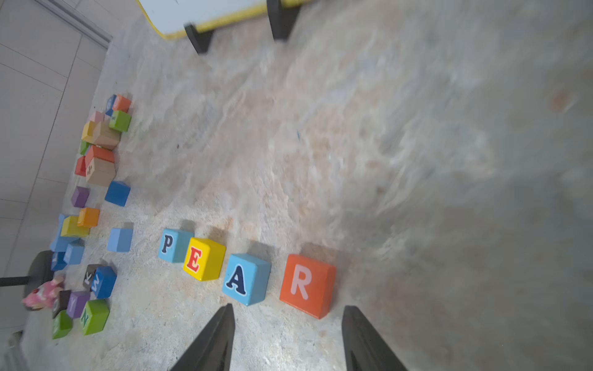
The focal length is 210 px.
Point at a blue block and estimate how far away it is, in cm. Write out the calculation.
Position in the image: (118, 191)
Edge pixels: (114, 203), (121, 181)
Span in the image = √((121 - 114)² + (203 - 181)²) = 23 px
Actual span ≈ 3.4 cm
Distance = focal length · actual span / span in the image = 210 · 3.4 / 23 = 31.0 cm
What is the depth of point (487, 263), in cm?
10.2
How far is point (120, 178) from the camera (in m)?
0.355
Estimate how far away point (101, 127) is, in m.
0.365
